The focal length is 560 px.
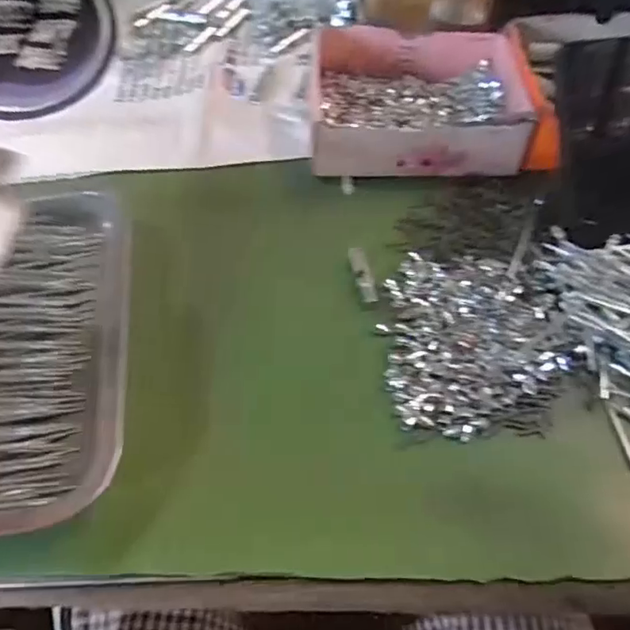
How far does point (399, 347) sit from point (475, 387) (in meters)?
0.056

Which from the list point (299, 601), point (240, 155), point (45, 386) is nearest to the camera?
point (299, 601)

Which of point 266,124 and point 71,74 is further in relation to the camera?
point 71,74

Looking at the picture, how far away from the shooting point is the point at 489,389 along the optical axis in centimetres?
36.2

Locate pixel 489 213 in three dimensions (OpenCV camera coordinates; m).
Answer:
(0.136, -0.080, 0.434)

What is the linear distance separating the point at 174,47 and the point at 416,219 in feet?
1.110

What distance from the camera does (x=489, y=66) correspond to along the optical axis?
50.3 cm

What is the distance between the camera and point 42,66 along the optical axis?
58.1cm

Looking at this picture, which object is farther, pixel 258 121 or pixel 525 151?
pixel 258 121

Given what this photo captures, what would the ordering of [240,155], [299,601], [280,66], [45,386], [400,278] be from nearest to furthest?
1. [299,601]
2. [45,386]
3. [400,278]
4. [240,155]
5. [280,66]

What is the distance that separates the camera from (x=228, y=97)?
54.0 centimetres

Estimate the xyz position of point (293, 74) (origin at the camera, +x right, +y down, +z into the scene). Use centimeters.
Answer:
(-2.2, -23.9, 55.4)

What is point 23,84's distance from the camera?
0.573 meters

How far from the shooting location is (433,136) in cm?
43.8

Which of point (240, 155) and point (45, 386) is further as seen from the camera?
point (240, 155)

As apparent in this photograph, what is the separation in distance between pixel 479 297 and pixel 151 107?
359mm

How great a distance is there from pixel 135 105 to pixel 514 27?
354mm

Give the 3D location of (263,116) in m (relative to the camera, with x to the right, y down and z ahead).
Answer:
(-0.048, -0.187, 0.525)

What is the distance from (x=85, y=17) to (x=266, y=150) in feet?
0.973

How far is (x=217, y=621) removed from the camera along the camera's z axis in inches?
16.34

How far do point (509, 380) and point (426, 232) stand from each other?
13.4 cm

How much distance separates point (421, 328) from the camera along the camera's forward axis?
0.388 metres

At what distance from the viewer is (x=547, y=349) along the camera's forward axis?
1.230 feet
